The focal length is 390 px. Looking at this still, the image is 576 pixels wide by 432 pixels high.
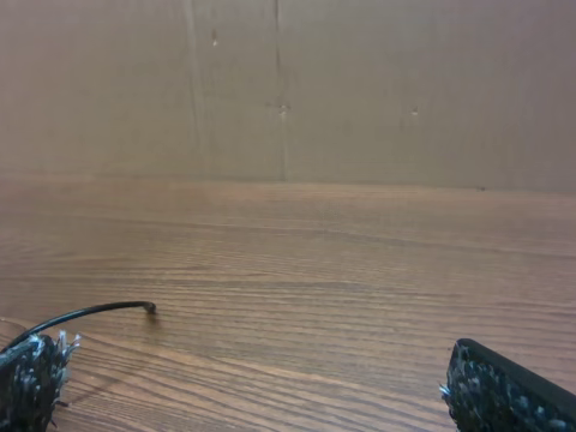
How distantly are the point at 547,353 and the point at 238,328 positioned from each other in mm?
250

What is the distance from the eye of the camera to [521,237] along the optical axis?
468 mm

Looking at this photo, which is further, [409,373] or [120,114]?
[120,114]

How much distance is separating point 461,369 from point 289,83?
1.788ft

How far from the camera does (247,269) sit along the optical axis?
17.07 inches

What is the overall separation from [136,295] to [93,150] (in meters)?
0.435

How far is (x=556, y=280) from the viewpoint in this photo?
397mm

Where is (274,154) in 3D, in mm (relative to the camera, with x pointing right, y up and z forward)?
(-24, 101, 638)

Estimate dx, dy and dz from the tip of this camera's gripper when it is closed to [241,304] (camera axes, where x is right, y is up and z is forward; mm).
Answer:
(-39, -52, 287)

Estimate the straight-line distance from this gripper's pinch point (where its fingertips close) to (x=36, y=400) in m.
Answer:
0.049

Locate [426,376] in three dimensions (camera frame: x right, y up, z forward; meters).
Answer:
(0.104, -0.121, 0.301)

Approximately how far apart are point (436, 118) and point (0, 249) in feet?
2.052

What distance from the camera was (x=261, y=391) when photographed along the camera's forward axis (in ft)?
0.961

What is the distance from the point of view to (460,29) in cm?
50.7

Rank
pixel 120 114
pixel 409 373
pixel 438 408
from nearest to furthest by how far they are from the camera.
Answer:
1. pixel 438 408
2. pixel 409 373
3. pixel 120 114

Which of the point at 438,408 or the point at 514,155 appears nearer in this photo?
the point at 438,408

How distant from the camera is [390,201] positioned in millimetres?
567

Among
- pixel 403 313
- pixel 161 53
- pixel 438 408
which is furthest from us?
pixel 161 53

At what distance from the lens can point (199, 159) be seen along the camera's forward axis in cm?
67.2

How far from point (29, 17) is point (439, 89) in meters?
0.673

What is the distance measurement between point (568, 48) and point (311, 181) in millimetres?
368

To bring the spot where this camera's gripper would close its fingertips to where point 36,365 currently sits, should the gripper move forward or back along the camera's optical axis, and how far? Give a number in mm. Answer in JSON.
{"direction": "back", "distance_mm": 18}

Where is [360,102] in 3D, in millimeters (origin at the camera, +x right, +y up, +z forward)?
(104, 165, 573)

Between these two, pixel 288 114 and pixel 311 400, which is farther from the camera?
pixel 288 114

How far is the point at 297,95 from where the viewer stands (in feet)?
1.927

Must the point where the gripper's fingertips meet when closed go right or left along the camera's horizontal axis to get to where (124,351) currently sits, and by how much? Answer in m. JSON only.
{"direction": "left", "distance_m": 0.137}

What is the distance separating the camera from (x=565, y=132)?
0.532 m
